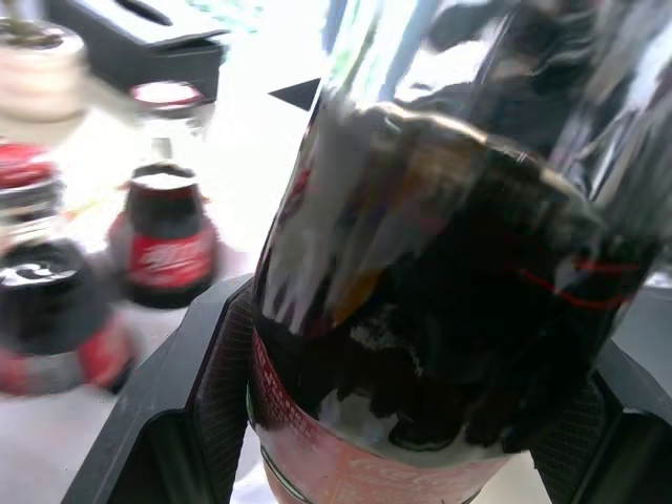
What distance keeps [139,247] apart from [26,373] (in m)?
0.08

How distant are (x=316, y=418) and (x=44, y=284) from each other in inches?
5.82

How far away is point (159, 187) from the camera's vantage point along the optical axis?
0.707 feet

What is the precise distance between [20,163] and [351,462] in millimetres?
148

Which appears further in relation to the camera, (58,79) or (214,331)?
(58,79)

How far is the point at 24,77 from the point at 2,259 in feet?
1.23

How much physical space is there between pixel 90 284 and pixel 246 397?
0.14m

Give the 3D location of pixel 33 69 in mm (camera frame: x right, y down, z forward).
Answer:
(-305, -187, 411)

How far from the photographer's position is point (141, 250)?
22.4 centimetres

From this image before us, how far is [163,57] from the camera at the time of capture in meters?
0.48

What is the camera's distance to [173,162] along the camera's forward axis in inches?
8.49

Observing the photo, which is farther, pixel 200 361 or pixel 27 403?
pixel 27 403

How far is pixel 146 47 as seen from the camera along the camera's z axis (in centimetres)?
47.7

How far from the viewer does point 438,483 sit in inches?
2.47

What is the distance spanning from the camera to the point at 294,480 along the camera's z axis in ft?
0.23

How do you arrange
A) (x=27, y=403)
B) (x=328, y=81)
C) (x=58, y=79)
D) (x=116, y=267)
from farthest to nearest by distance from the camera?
(x=58, y=79)
(x=116, y=267)
(x=27, y=403)
(x=328, y=81)

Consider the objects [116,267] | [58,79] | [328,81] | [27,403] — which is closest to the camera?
[328,81]

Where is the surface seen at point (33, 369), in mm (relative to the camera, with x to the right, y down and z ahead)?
(-123, 47, 166)

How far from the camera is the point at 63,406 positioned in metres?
0.17

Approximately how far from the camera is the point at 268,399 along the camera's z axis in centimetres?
6.7

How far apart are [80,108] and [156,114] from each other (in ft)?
1.20

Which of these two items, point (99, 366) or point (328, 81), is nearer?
point (328, 81)

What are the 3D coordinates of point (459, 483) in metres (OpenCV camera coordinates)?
(0.019, 0.036, 0.065)
